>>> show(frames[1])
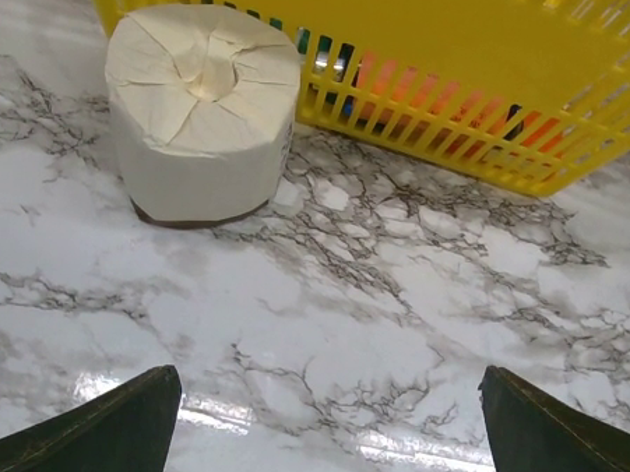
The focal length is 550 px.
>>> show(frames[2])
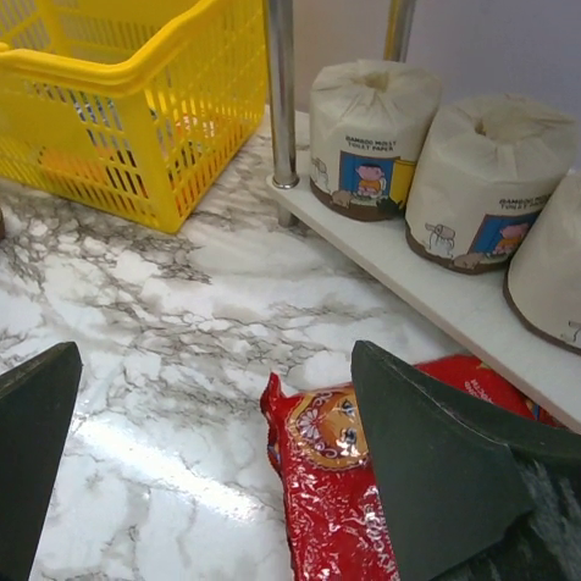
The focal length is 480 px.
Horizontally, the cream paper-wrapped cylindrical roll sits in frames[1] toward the left.
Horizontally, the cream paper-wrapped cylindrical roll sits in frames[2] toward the right.
